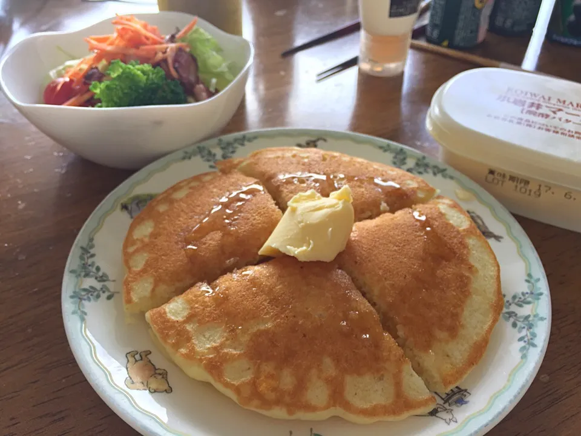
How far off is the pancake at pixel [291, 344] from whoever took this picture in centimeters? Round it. 30
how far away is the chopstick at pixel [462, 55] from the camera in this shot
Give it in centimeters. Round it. 52
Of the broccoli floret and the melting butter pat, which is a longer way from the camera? broccoli floret
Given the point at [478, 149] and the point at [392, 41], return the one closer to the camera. point at [478, 149]
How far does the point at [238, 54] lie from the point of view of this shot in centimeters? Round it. 43
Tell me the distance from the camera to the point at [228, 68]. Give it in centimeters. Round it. 43
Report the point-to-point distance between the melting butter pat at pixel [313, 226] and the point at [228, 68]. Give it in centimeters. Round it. 15
